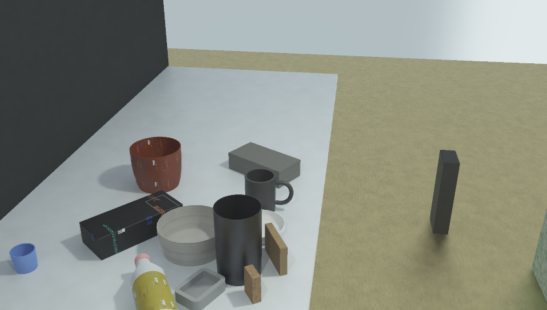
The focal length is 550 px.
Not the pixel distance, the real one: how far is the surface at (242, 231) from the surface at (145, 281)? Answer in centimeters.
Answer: roughly 19 centimetres
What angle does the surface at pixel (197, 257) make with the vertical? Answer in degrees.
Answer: roughly 7 deg
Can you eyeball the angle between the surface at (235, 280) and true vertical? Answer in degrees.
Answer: roughly 2 deg
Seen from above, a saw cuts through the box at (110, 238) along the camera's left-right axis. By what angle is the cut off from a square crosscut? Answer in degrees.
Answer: roughly 47 deg
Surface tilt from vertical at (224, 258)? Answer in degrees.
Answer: roughly 1 deg
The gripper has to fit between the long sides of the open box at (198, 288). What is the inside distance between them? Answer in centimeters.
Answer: roughly 4 centimetres
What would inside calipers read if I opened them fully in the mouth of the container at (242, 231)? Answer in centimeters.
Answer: roughly 9 centimetres
